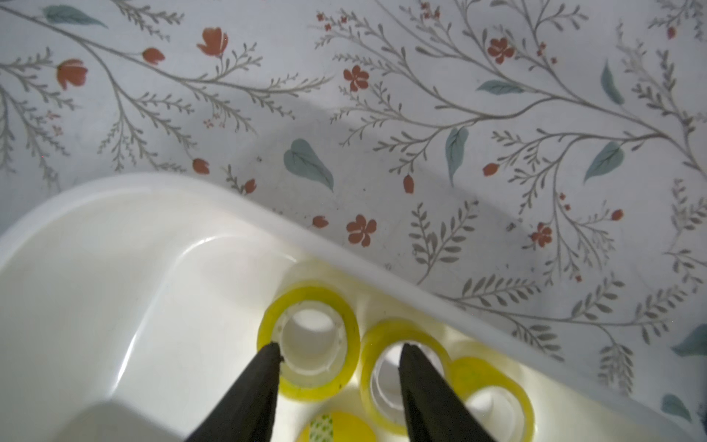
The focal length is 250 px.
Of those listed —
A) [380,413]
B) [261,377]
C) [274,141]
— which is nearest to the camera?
[261,377]

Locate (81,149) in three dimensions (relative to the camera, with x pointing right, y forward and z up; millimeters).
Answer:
(-131, 124, 31)

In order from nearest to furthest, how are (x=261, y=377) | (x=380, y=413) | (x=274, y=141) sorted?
(x=261, y=377) → (x=380, y=413) → (x=274, y=141)

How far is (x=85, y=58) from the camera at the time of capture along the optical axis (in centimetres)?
12.5

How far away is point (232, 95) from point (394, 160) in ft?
0.308

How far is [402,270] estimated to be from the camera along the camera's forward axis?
13.7cm

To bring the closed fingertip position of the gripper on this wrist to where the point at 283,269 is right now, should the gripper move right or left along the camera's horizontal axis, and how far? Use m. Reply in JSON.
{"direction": "left", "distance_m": 0.032}

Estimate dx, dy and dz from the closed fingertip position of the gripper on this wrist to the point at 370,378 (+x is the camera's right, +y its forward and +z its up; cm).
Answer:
(1.2, 1.9, -1.9)

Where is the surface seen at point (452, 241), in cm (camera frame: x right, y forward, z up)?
(6.2, 14.1, -1.3)

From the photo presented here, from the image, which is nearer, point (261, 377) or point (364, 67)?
point (261, 377)

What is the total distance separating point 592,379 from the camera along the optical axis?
0.477 feet

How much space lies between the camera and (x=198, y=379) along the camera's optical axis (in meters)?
0.120

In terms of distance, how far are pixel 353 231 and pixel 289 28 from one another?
0.109 m

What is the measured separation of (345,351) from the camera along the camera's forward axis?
0.116 m

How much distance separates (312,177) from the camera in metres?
0.135

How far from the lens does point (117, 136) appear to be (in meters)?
0.126

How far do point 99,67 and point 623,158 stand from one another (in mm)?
301

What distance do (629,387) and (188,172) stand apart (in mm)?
277

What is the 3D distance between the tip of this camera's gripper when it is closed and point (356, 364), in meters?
0.026

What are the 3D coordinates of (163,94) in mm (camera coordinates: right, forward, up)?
(-93, 129, 59)

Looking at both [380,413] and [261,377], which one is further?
[380,413]

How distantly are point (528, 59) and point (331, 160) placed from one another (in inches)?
5.27

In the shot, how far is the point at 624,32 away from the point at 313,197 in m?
0.219

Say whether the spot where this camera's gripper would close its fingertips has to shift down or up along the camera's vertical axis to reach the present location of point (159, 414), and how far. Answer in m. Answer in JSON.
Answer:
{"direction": "down", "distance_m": 0.038}

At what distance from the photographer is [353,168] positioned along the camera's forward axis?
13.7cm

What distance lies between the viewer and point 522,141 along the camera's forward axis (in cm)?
14.7

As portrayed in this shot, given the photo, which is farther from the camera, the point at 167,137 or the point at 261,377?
the point at 167,137
